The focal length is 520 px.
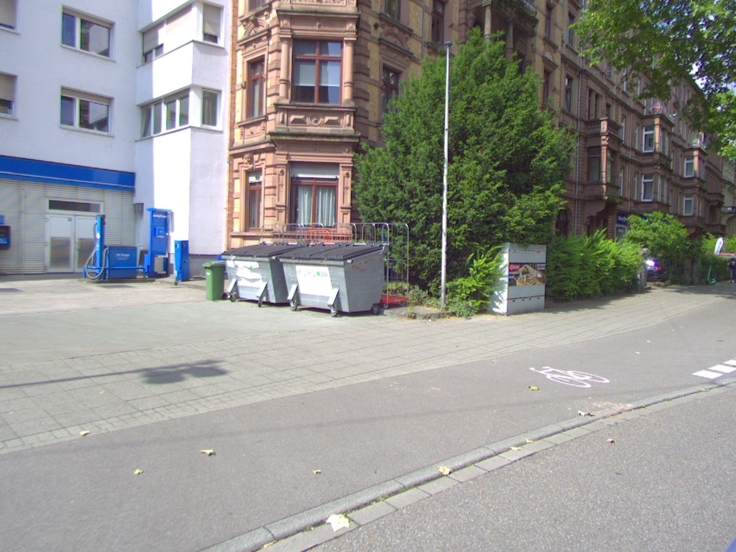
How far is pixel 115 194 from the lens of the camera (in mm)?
19933

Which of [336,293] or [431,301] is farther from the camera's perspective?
[431,301]

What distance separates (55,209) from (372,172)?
42.4ft

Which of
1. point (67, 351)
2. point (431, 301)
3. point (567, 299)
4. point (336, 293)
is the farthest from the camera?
point (567, 299)

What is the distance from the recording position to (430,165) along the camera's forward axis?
11.1 metres

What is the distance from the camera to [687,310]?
13959mm

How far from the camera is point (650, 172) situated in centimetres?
4257

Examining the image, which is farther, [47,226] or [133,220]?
[133,220]

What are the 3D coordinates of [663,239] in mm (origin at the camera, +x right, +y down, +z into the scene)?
(16479, -1996, 29227)

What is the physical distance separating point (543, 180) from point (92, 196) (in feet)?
53.1

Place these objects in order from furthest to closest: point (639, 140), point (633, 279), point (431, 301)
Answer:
point (639, 140)
point (633, 279)
point (431, 301)

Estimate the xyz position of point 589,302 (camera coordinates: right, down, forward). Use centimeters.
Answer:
(635, 73, 1504)

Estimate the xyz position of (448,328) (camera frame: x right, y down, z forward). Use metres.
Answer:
(1.44, 0.92, 9.41)

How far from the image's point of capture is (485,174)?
11.2 meters

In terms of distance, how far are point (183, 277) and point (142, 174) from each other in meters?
5.47

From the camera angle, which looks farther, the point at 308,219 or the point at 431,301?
the point at 308,219

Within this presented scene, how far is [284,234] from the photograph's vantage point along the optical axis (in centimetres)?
1542

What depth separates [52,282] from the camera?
15875 mm

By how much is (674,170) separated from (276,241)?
4869 centimetres

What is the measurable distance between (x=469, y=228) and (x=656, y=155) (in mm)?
36465

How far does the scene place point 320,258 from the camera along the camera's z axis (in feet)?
34.5

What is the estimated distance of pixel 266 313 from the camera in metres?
10.5

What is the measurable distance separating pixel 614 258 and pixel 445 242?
29.1 feet
